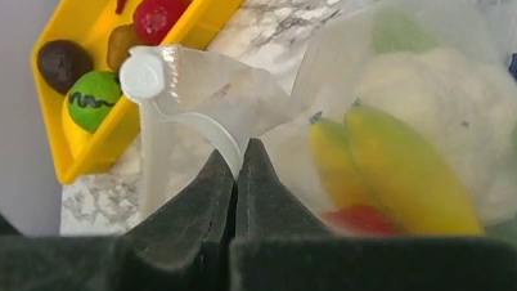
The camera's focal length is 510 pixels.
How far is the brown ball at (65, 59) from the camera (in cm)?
72.9
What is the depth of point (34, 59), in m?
0.769
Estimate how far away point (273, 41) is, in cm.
51.9
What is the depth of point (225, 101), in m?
0.175
